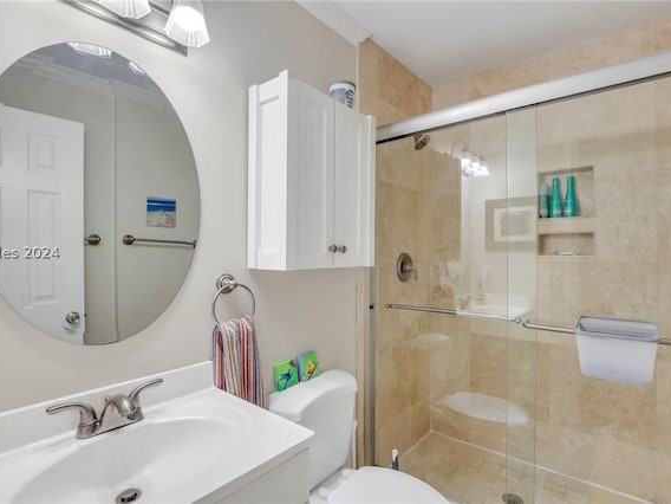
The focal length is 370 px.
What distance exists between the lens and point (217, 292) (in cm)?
124

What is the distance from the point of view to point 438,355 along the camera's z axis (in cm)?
214

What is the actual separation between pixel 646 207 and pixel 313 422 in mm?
1780

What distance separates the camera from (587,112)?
1828mm

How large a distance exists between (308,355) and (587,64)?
2152mm

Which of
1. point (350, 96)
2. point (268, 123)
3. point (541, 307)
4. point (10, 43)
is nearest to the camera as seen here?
point (10, 43)

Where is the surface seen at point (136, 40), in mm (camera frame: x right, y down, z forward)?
(-575, -609, 1061)

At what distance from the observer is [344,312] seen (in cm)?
181

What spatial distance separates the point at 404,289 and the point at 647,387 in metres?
1.22

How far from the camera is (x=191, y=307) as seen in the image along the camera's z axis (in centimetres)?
119

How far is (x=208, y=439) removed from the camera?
39.5 inches

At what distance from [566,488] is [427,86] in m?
2.48

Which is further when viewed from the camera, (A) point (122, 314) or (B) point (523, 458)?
(B) point (523, 458)

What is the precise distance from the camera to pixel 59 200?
3.02 feet

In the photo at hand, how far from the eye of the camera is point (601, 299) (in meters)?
1.84

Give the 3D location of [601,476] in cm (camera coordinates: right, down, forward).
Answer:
(136, 114, 187)

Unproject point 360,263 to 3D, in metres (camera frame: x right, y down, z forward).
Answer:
(0.11, 0.05, 1.56)

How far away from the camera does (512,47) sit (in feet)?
6.79

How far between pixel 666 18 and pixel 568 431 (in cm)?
214

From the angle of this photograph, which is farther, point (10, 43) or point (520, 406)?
point (520, 406)

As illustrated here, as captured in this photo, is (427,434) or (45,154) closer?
(45,154)

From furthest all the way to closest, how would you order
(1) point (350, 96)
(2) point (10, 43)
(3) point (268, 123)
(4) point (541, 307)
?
1. (4) point (541, 307)
2. (1) point (350, 96)
3. (3) point (268, 123)
4. (2) point (10, 43)

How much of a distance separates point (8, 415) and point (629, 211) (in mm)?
2411
